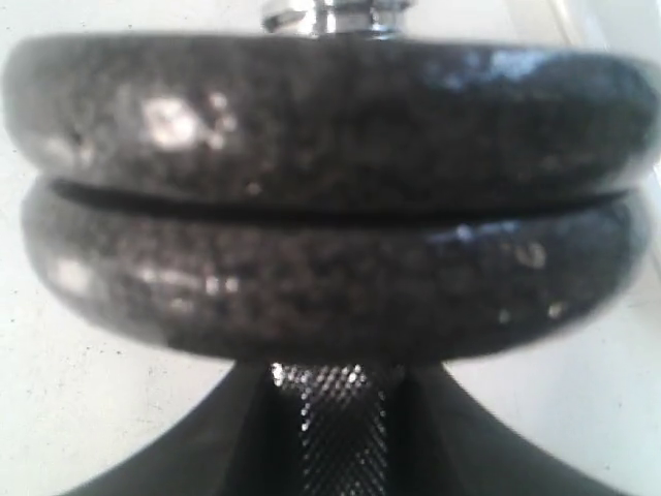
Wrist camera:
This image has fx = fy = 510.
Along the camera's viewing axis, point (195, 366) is 0.179 meters out.
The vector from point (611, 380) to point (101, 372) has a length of 0.201 meters.
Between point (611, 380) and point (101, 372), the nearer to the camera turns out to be point (101, 372).
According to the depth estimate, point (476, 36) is 0.213 meters from the camera.
